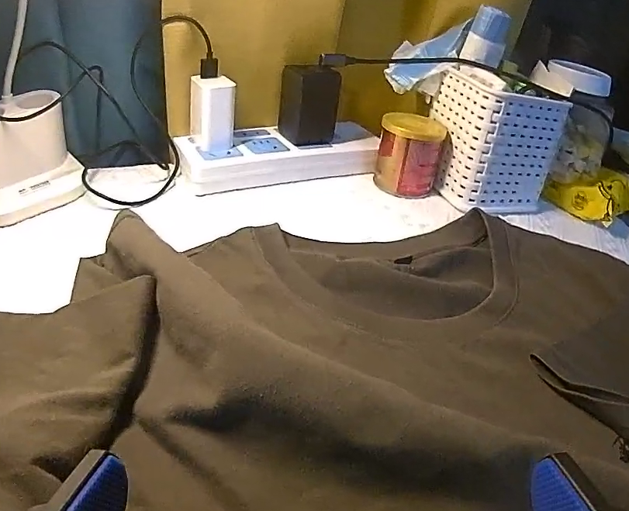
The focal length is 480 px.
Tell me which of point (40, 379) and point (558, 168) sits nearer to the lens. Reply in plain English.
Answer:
It looks like point (40, 379) is nearer.
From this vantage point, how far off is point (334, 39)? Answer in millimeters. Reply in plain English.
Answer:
Point (334, 39) sits about 394 millimeters away.
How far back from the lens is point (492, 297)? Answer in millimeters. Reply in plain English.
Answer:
I'd say 298 millimeters.
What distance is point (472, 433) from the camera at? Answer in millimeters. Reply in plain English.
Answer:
It's about 186 millimeters away.
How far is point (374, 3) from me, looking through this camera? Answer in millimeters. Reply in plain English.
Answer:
Approximately 398 millimeters.
